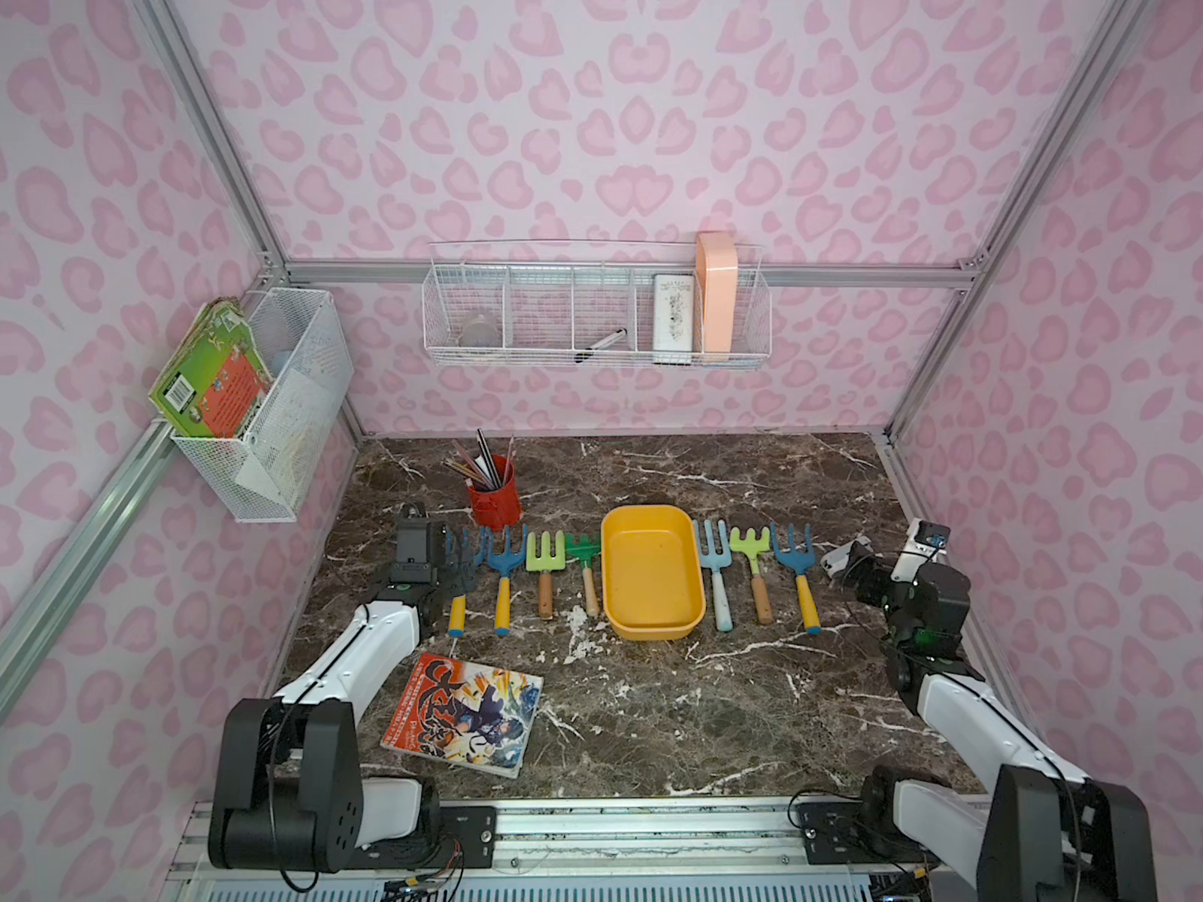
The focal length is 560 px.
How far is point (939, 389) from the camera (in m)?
1.135
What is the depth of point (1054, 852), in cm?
41.0
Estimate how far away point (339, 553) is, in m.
1.052
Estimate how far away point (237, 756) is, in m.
0.428
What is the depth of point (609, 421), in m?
1.257
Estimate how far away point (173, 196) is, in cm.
74.6
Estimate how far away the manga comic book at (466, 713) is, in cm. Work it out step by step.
True size ≈ 21.0 cm
Opposite edges: (400, 698), (533, 728)
Size in the image = √((533 − 400)² + (728 − 698)²) = 136 px
Distance = focal length × true size ÷ size in the image = 560 × 21.0 ÷ 136 = 86.5 cm
